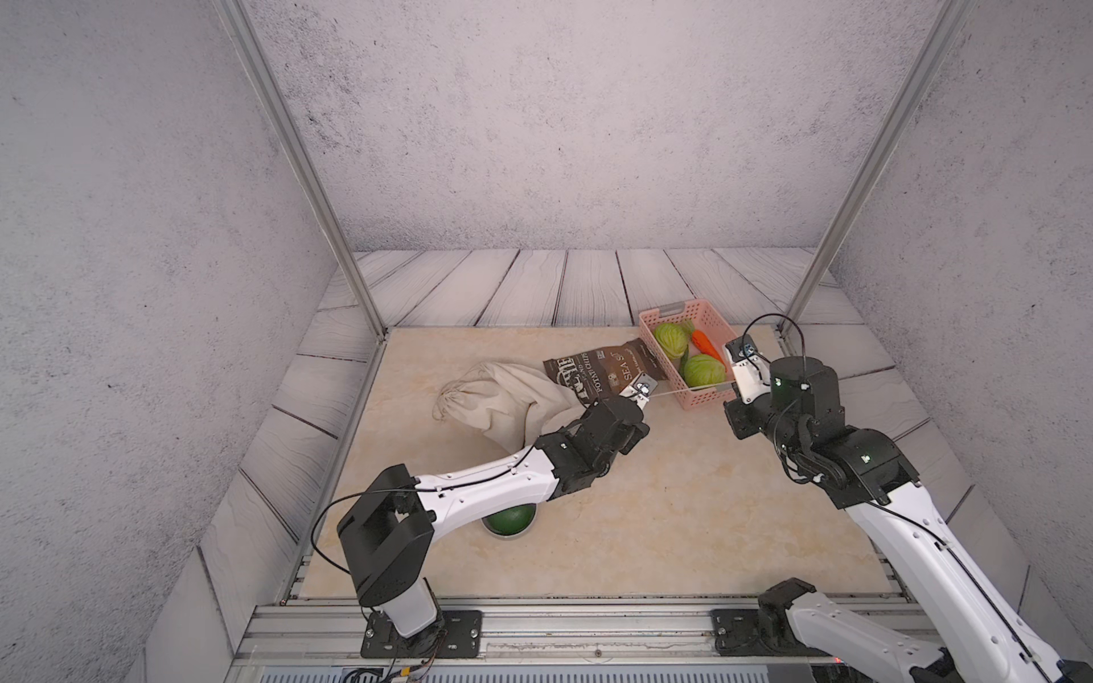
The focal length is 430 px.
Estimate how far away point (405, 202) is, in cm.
98.4
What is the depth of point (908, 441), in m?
0.850
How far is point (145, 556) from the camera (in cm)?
56.6
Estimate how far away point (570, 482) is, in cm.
57.8
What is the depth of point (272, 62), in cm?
77.9
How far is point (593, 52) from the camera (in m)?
0.770
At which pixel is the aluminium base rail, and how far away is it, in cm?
(612, 630), 75.8 cm
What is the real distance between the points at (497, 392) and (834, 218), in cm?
88.0
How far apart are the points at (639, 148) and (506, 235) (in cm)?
36.1
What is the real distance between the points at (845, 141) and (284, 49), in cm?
108.8
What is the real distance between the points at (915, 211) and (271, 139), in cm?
123.8
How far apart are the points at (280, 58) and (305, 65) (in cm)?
4.1
